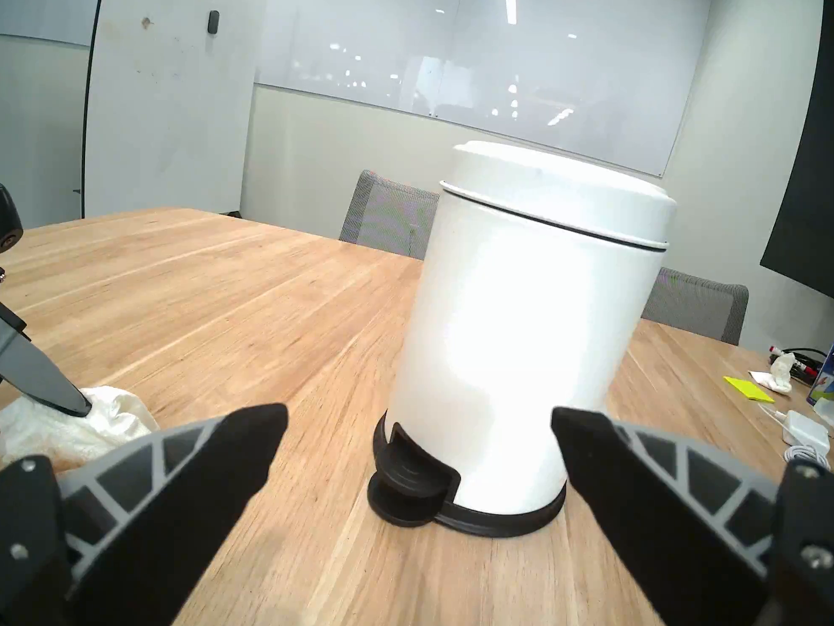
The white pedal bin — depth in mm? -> Maybe 250 millimetres.
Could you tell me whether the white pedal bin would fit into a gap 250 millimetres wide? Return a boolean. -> true
